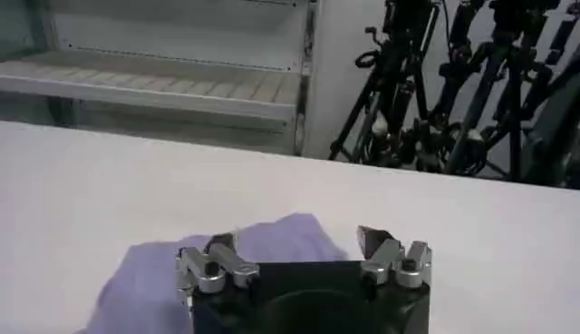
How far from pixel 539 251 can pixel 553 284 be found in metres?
0.039

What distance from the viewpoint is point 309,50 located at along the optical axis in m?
0.573

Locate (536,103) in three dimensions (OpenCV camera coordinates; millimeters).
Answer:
(771, -218, 944)

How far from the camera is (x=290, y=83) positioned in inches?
36.61

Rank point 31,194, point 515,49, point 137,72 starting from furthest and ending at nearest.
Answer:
point 137,72
point 515,49
point 31,194

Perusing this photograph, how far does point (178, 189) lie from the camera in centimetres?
29.6

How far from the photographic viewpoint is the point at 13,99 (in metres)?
0.957

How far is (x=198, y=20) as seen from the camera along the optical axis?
99.9 cm

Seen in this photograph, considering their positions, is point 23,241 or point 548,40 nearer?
point 23,241

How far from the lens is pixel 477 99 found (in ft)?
2.676

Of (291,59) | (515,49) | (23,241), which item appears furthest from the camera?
(291,59)

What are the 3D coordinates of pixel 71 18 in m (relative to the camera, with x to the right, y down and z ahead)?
(-0.771, -0.532, 1.028)

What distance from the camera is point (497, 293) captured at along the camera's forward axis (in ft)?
0.711

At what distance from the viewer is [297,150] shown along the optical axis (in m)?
0.674

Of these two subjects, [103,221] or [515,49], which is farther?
[515,49]

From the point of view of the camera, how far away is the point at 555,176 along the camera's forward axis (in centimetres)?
81.4

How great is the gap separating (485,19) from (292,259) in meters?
1.135

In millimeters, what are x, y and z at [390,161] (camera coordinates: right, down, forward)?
(278, -33, 867)

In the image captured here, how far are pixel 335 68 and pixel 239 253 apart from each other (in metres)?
0.996

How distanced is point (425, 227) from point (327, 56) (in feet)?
3.052

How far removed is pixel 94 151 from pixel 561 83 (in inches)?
45.67

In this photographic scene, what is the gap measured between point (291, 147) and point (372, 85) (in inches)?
16.53

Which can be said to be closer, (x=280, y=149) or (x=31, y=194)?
(x=31, y=194)
